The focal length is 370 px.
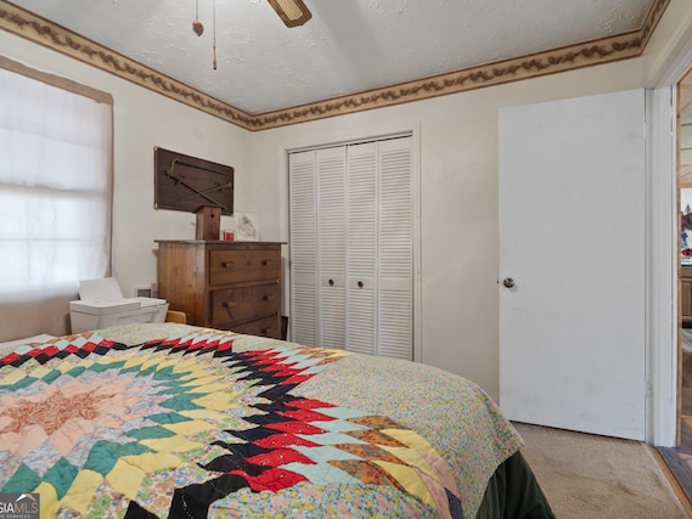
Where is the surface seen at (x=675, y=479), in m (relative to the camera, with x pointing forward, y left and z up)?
(1.78, -1.60, -1.07)

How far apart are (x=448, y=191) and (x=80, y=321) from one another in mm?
2512

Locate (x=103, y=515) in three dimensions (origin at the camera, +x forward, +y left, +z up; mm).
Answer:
(552, 356, -378)

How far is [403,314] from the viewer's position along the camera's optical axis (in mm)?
3028

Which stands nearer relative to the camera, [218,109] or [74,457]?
[74,457]

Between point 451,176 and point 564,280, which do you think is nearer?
point 564,280

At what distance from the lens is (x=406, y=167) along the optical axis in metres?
2.98

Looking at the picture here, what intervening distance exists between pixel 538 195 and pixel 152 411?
235cm

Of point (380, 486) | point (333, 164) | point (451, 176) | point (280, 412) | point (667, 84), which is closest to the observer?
point (380, 486)

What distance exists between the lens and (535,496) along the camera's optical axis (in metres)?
1.22

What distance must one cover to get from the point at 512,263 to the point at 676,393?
111 cm

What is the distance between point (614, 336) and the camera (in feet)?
7.11

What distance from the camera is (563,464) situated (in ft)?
6.36

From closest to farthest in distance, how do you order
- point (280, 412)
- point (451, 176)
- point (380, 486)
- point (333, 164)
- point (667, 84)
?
point (380, 486)
point (280, 412)
point (667, 84)
point (451, 176)
point (333, 164)

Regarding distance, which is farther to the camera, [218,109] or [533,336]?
[218,109]

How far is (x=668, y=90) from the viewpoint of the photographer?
2058 millimetres

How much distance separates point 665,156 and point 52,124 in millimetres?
3452

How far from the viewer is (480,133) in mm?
2686

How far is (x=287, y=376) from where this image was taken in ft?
3.80

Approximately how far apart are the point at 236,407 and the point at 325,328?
8.00 ft

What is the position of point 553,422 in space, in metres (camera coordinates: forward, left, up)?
(2.30, -1.30, -1.02)

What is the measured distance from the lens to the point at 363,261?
317 cm

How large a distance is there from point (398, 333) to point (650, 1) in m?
2.54
